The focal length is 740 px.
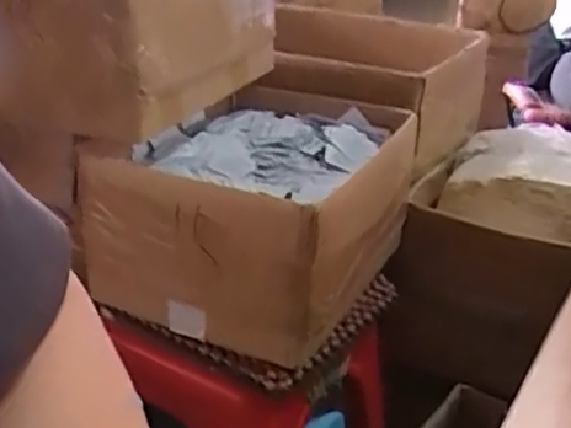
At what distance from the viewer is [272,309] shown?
2.434ft

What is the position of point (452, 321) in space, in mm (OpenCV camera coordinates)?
(210, 136, 951)

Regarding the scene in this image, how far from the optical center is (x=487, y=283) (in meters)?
0.899

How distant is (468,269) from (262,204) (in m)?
0.316

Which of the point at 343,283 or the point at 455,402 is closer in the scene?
the point at 343,283

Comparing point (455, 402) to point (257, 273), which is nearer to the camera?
point (257, 273)

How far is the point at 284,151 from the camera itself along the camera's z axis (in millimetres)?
931

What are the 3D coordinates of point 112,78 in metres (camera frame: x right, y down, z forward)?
(-0.178, -0.140, 0.758)

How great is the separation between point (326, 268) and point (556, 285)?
0.284m

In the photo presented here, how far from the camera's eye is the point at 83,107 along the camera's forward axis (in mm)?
781

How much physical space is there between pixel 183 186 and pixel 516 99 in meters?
1.046

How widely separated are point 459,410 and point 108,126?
576 mm

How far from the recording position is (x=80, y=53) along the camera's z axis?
0.764 metres

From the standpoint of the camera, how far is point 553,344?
22.12 inches

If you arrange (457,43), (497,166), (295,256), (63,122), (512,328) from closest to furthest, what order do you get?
(295,256), (63,122), (512,328), (497,166), (457,43)

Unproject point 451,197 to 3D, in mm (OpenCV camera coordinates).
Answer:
(236, -24, 1074)

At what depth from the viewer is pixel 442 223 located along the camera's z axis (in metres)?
0.924

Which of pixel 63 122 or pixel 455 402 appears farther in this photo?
pixel 455 402

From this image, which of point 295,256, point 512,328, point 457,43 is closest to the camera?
point 295,256

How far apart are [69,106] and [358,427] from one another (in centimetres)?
57.6

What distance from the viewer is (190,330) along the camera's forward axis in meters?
0.814

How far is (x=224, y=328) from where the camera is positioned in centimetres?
78.5

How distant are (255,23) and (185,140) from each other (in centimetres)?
18.1
